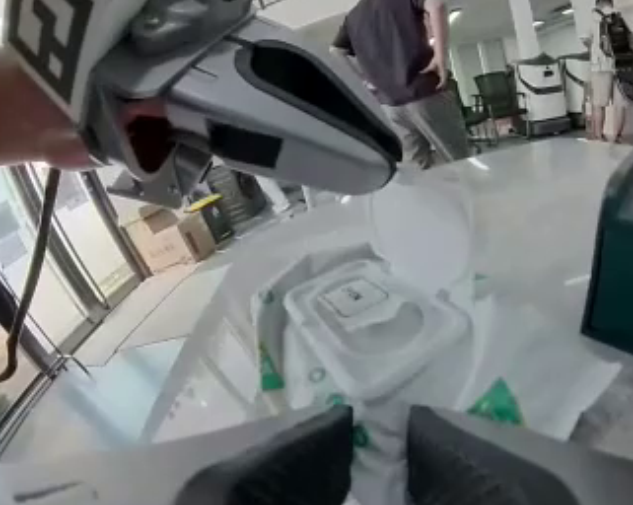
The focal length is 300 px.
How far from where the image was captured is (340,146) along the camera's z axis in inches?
5.08

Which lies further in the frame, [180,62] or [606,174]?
[606,174]

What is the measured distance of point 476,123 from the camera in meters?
3.44

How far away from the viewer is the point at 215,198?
3904mm

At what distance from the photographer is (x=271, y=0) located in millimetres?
3837

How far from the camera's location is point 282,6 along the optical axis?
12.345 ft

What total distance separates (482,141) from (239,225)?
12.585 ft

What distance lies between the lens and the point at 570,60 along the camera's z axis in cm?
275.0

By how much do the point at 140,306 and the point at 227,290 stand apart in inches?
120.65

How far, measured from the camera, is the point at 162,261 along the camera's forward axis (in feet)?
11.47

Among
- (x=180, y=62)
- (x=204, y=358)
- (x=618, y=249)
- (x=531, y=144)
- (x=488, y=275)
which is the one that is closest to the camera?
(x=618, y=249)

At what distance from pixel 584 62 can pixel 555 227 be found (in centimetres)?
480.3

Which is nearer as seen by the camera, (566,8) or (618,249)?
(618,249)

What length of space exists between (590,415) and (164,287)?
350.8 cm

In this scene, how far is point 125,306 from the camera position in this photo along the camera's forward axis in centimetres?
309.9

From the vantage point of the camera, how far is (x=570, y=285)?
0.15m

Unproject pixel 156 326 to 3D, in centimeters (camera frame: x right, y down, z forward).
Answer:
(-132.1, 58.8, 234.3)

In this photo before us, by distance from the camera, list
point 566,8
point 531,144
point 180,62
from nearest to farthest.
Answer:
point 180,62, point 531,144, point 566,8

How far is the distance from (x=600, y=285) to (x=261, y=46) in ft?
0.67

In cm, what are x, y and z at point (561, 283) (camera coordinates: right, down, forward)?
(16.2, 2.1, 15.6)

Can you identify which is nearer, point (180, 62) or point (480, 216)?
point (180, 62)

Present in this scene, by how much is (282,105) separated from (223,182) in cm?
457.4

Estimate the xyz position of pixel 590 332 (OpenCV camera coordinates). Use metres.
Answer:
(0.135, 0.041, 0.106)
